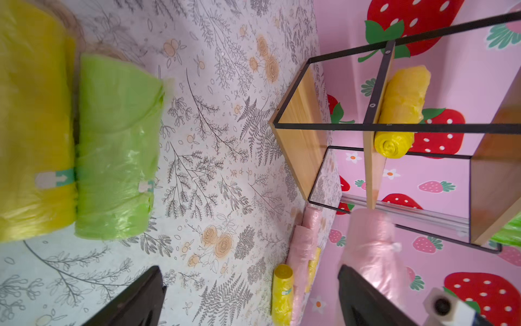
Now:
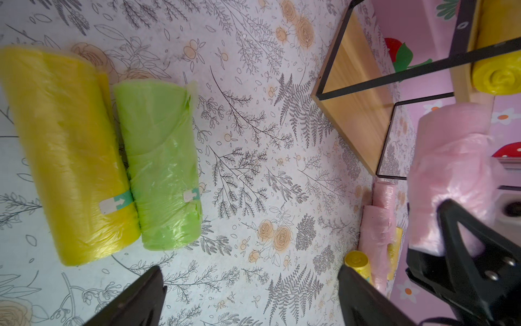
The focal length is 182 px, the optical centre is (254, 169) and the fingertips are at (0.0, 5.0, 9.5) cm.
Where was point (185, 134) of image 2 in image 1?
[153, 125]
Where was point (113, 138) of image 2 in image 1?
[69, 109]
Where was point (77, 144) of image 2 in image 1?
[26, 103]
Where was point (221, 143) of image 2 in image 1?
[183, 142]
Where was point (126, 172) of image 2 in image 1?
[75, 148]
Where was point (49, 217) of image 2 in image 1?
out of view
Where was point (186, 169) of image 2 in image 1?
[148, 160]
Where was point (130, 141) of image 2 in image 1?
[90, 117]
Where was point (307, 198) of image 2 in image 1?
[252, 210]
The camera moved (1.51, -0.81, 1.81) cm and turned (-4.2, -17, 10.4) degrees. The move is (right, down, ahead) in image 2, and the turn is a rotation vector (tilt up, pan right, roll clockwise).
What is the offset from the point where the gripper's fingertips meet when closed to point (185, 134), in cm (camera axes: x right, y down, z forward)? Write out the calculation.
Same point in image 1: (153, 125)
Lens distortion: small
Corrected for the turn = (153, 125) rotated by (4.2, 17, -10.4) degrees = (207, 129)
Disparity in x = 207 - 185 = 22 px
Pixels from centre = 207 - 254 = -47 px
Depth = (focal length * move right - pixels from centre * move ahead) / disparity = (182 * 1.51 - (-47) * 1.81) / 22 = (274.82 - (-85.07)) / 22 = 359.89 / 22 = 16.4 cm
Right of the camera ~ -6.1 cm
Down from the camera ~ -2.9 cm
Offset = (right, down, depth) - fingertips = (-6.1, -2.9, 16.4) - (0.0, 5.0, 9.5) = (-6.1, -7.9, 6.9) cm
Between the fingers? no
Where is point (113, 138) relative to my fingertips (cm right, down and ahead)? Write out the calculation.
Same point in image 1: (69, 109)
Lens distortion: small
Corrected for the turn = (69, 109) rotated by (4.2, 17, -10.4) degrees = (146, 132)
Disparity in x = 146 - 113 = 33 px
Pixels from centre = 146 - 254 = -108 px
Depth = (focal length * move right - pixels from centre * move ahead) / disparity = (182 * 1.51 - (-108) * 1.81) / 33 = (274.82 - (-195.48)) / 33 = 470.3 / 33 = 14.3 cm
Right of the camera ~ -11.0 cm
Down from the camera ~ -2.2 cm
Offset = (right, down, depth) - fingertips = (-11.0, -2.2, 14.3) - (0.0, 5.0, 9.5) = (-11.0, -7.2, 4.8) cm
Between the fingers? no
